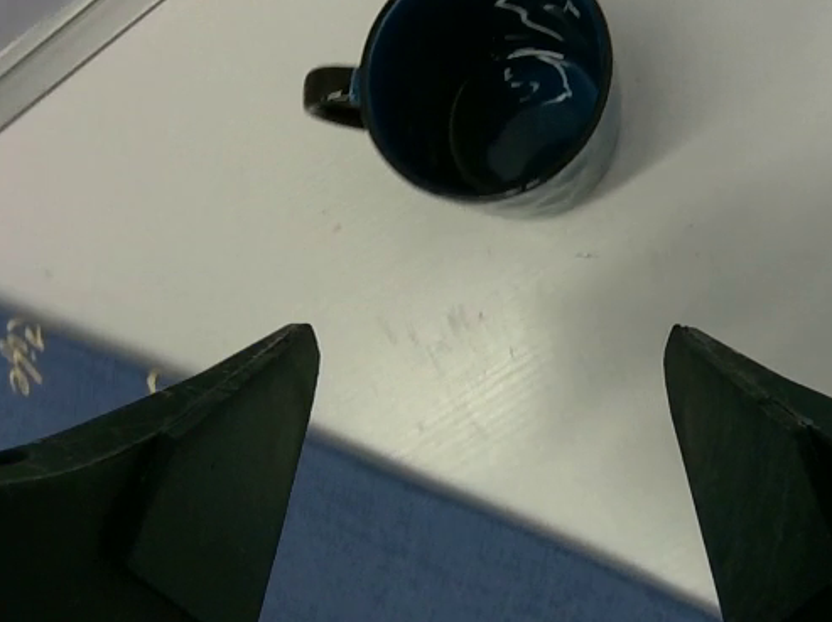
**How far does the TCP still need to travel forward to reach the level of the dark blue mug?
(a) 8.7 cm (b) 17.6 cm**
b

**How far do I need to slide sideways to line up with the dark blue mug?**
0.2 cm to the right

